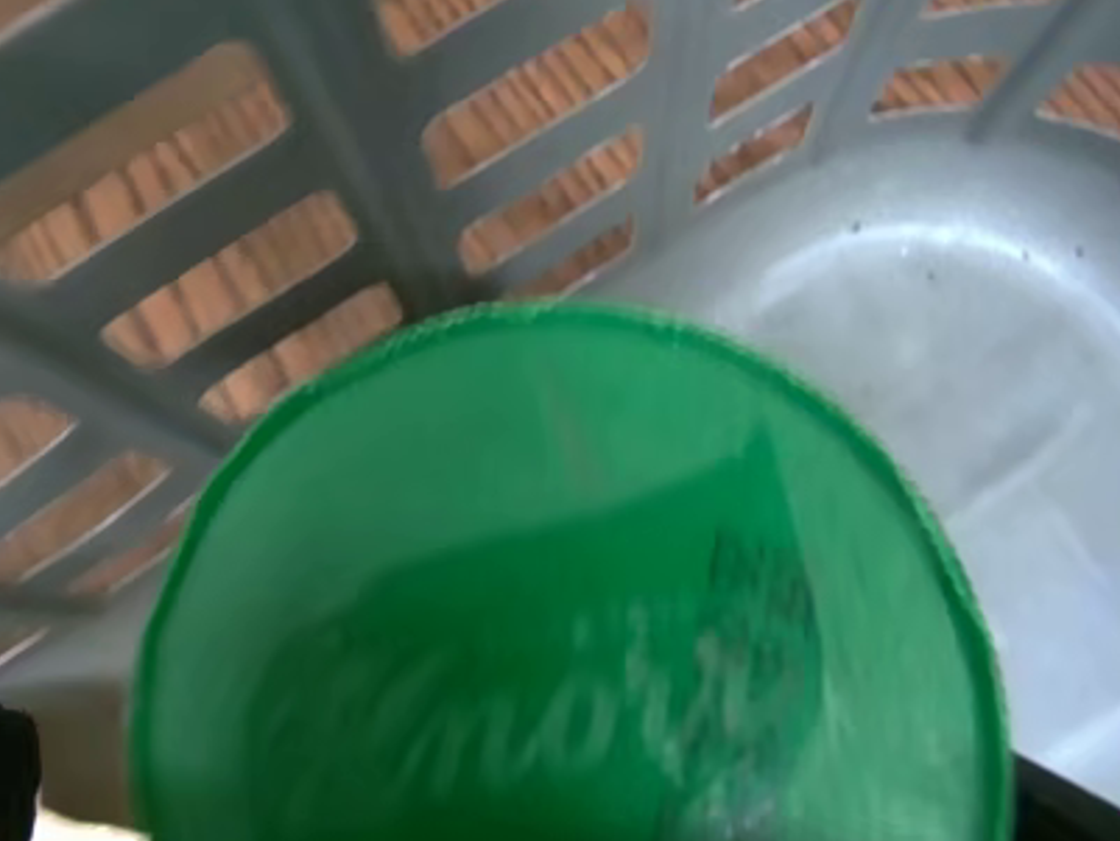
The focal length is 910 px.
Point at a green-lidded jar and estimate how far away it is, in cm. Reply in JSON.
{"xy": [568, 677], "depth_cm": 6.8}
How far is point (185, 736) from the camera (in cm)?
7.1
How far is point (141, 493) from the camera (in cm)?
11.8
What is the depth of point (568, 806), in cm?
6.6
